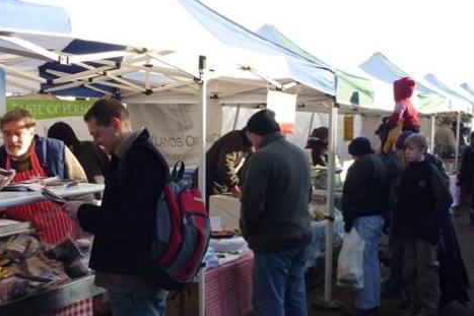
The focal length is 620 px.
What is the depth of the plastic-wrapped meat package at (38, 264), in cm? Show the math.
Endpoints: (16, 265), (66, 276)
Actual span ~ 26.6 cm
Apparent span = sqrt((66 - 16)**2 + (276 - 265)**2) = 51 px
Depth = focal length * actual span / apparent span = 620 * 26.6 / 51 = 323.4 cm
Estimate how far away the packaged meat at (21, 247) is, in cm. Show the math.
Endpoints: (4, 255), (36, 238)
Actual span ~ 19.2 cm
Apparent span = sqrt((36 - 4)**2 + (255 - 238)**2) = 36 px
Depth = focal length * actual span / apparent span = 620 * 19.2 / 36 = 330.7 cm
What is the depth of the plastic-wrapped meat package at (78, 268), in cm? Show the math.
Endpoints: (68, 276), (87, 264)
Actual span ~ 12.3 cm
Apparent span = sqrt((87 - 68)**2 + (276 - 264)**2) = 22 px
Depth = focal length * actual span / apparent span = 620 * 12.3 / 22 = 346.6 cm
